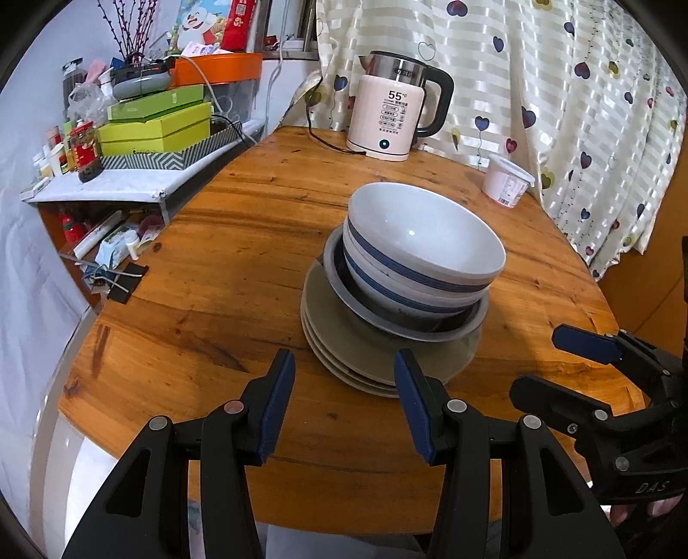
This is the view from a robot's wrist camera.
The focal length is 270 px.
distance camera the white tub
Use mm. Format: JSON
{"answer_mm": 433}
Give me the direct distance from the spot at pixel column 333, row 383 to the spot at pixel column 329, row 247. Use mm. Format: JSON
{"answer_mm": 98}
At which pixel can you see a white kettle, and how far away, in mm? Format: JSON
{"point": [396, 112], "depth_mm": 430}
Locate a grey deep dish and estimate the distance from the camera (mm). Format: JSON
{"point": [385, 324], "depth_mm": 147}
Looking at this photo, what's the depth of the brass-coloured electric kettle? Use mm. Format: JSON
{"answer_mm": null}
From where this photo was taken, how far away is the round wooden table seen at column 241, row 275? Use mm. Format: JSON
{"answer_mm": 238}
